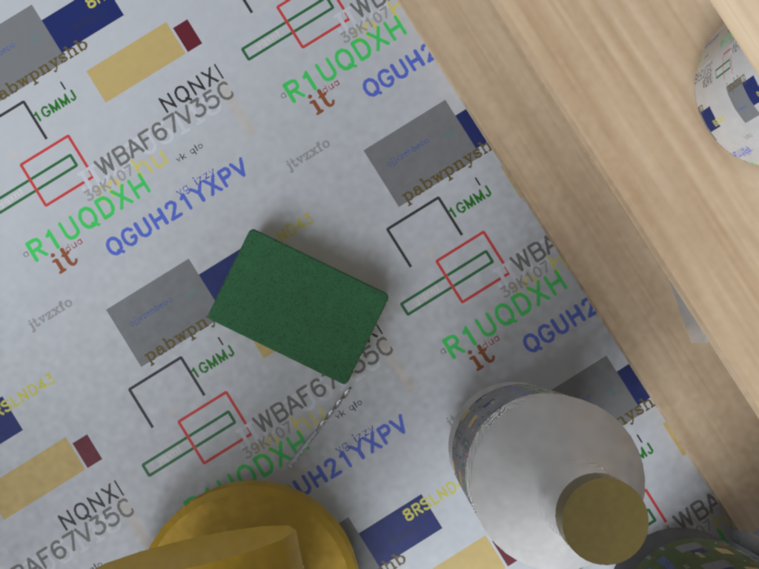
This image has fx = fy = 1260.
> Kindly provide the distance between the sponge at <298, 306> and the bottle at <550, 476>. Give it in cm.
25.4
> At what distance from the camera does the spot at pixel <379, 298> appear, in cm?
70.8
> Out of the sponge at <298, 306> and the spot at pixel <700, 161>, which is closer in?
spot at pixel <700, 161>
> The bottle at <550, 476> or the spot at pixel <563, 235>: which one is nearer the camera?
bottle at <550, 476>
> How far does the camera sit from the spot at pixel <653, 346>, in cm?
72.9
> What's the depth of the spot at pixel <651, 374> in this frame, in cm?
72.8
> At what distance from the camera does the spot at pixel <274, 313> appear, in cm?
70.7
